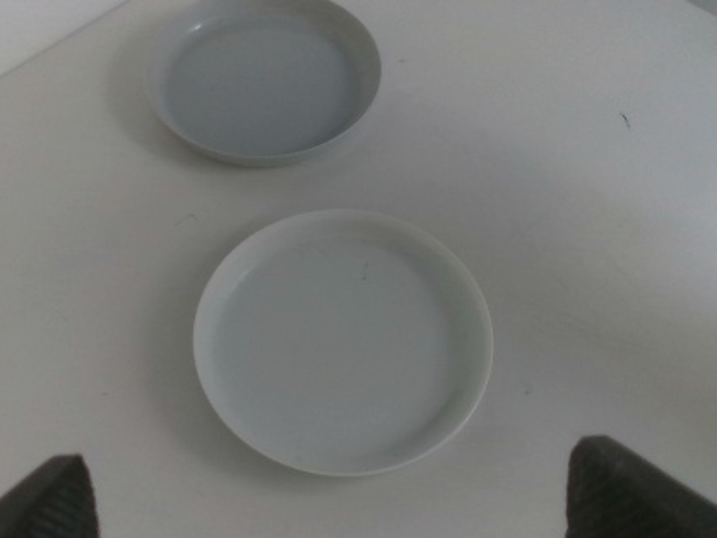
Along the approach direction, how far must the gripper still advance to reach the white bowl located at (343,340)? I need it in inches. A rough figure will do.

14

